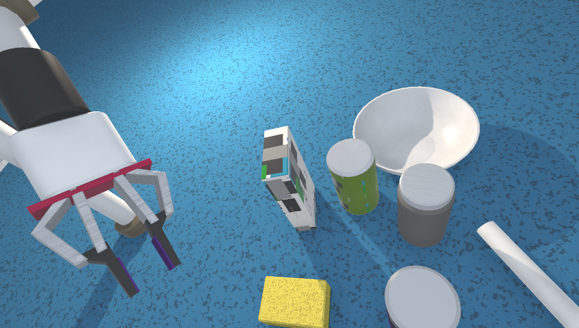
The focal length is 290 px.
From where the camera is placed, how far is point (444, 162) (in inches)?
18.10

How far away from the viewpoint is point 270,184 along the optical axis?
369mm

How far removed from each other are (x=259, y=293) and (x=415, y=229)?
0.819 ft

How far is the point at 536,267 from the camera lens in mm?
338

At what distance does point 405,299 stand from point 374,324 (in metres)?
0.128

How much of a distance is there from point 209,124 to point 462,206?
581 mm

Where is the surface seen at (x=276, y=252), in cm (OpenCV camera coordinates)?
(-2.2, 14.7, 47.3)

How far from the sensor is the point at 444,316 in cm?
25.7

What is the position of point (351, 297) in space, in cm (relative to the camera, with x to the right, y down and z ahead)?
(8.7, 18.7, 40.0)

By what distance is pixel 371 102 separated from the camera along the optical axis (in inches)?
20.79

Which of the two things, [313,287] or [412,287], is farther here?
[313,287]

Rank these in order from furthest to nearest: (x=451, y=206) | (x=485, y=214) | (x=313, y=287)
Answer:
(x=485, y=214) → (x=313, y=287) → (x=451, y=206)

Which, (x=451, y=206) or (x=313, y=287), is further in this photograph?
(x=313, y=287)

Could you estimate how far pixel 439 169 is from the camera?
13.15 inches

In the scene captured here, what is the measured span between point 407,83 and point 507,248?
1.230ft

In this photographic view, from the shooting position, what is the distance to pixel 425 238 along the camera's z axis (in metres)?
0.380

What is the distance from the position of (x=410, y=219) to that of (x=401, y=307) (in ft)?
0.376

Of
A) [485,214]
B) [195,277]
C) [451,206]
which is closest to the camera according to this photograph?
[451,206]

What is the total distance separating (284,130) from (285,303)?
23.4cm

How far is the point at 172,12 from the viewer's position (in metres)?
1.324

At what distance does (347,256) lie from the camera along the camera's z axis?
0.435m

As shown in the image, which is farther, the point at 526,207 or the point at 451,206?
the point at 526,207

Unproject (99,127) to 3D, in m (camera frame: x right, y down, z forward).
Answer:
(-0.174, -0.033, 0.261)
